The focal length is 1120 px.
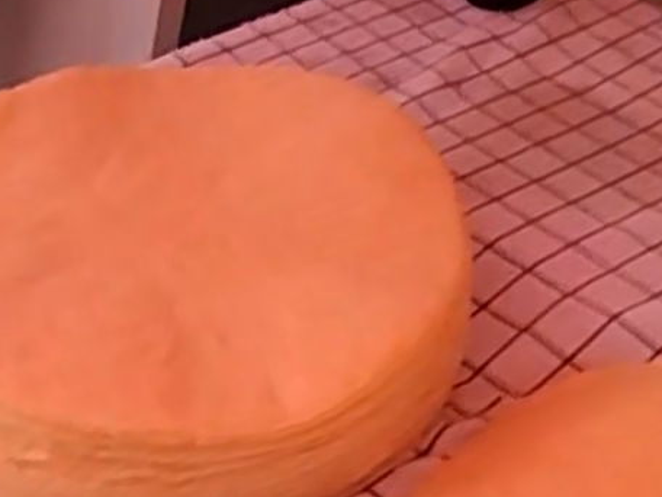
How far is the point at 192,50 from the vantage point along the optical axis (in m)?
0.978

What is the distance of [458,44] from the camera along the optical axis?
98.3cm

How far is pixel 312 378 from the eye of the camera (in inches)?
22.84

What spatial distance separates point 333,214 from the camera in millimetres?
697

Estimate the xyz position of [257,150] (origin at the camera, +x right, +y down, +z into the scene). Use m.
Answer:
(-0.049, -0.066, 0.751)

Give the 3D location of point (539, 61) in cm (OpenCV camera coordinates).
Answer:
(17.9, -16.0, 96.3)

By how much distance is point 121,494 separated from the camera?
0.569 meters

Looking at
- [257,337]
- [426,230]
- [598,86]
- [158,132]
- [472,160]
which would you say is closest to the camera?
[257,337]

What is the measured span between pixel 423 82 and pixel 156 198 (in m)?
0.301

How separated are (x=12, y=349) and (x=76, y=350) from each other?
33 millimetres

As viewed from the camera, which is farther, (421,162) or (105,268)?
(421,162)

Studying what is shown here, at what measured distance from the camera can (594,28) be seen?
39.54 inches

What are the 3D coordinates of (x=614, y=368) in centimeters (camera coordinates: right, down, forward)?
(16.7, 7.0, 67.7)

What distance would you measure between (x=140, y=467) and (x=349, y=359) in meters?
0.121

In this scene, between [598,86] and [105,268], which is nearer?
[105,268]

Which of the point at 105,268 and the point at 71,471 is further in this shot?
the point at 105,268

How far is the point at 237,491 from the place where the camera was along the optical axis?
1.902ft

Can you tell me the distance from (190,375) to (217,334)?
0.037 meters

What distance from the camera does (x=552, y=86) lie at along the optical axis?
935 millimetres

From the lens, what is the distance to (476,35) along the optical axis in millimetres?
992

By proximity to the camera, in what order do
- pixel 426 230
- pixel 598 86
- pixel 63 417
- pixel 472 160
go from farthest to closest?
pixel 598 86 > pixel 472 160 > pixel 426 230 > pixel 63 417

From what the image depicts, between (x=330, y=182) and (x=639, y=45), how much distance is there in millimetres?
406

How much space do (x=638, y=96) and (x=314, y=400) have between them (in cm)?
48.9
